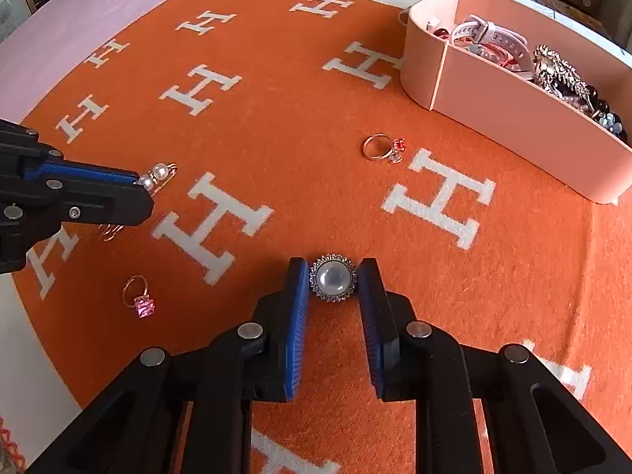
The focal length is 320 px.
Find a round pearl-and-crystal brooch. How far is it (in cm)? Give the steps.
Location: (333, 278)
Edge pixels: (332, 254), (332, 301)
Size in the image = 301 − 254 = 47 px
Actual size ≈ 1.9 cm
Distance from the camera = focal length × actual size / size in the image = 320 × 1.9 / 47 = 12.9 cm
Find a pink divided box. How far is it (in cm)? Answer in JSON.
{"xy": [516, 125], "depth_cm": 15.1}
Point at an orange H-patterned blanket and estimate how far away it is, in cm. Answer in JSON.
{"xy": [265, 125], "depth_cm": 18.0}
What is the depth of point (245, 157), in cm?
16.7
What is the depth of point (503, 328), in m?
0.113
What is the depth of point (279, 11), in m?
0.266
